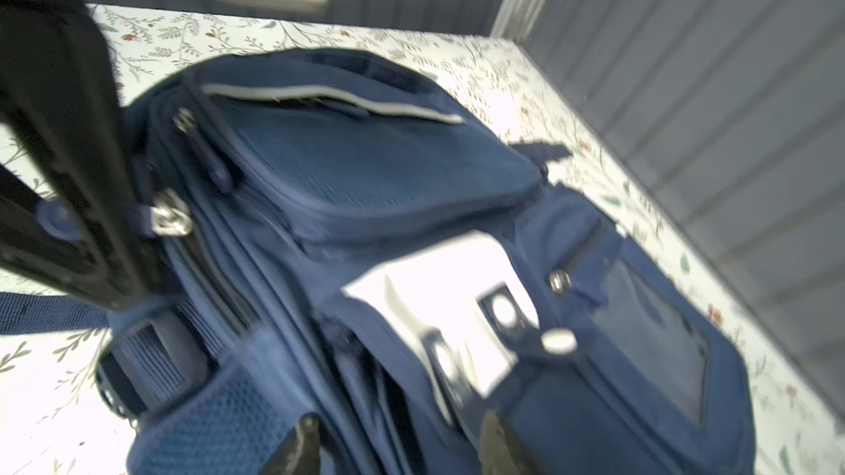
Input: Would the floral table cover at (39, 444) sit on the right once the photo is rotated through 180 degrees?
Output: yes
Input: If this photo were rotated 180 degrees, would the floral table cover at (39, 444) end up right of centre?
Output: yes
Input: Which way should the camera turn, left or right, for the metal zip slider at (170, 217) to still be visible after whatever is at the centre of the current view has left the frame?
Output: left
